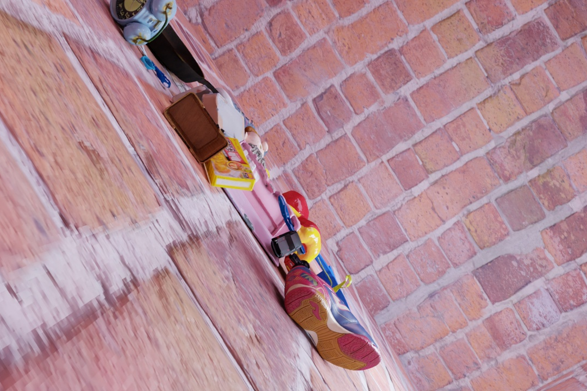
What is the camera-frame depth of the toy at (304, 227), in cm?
126.0
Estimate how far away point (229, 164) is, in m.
0.896
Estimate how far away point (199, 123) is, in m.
0.832
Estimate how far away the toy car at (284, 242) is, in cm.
97.6
